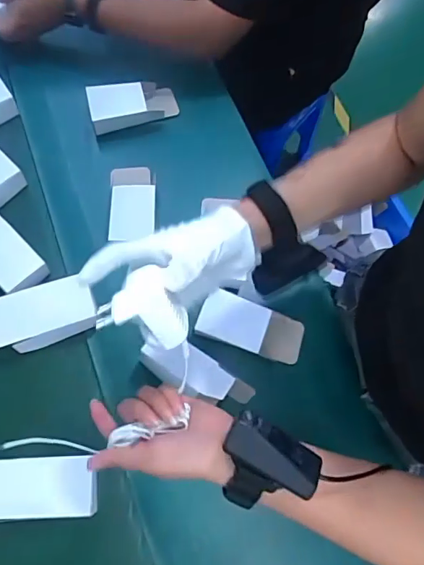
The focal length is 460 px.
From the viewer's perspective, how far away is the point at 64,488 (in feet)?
1.752

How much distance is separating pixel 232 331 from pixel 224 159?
433 mm

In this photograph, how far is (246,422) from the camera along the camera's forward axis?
13.19 inches

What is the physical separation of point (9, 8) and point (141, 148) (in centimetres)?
30.3

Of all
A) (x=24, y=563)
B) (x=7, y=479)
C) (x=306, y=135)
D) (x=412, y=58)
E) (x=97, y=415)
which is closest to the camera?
(x=97, y=415)

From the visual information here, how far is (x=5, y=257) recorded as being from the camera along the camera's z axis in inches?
24.16

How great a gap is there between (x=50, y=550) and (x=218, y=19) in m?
0.843

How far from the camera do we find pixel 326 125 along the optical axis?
1.642 meters

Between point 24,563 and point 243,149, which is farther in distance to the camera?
point 243,149

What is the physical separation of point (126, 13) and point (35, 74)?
0.617ft

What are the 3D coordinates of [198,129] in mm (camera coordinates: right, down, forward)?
(-25, -282, 831)

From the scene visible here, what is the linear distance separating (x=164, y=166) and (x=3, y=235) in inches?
14.07

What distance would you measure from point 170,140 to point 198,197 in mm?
157

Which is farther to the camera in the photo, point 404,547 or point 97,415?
point 97,415

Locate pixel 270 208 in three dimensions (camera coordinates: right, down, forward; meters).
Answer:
(0.052, -0.067, 0.414)

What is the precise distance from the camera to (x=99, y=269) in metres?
0.346

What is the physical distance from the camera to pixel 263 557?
0.571 m

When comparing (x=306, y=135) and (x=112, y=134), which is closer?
(x=112, y=134)

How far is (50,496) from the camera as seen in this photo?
1.737 ft

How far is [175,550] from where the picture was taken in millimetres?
565

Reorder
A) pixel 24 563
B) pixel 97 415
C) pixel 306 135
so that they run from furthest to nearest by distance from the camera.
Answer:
1. pixel 306 135
2. pixel 24 563
3. pixel 97 415

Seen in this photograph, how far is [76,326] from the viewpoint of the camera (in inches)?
23.84

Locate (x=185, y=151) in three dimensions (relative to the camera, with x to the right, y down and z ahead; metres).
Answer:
(-0.052, -0.251, 0.862)
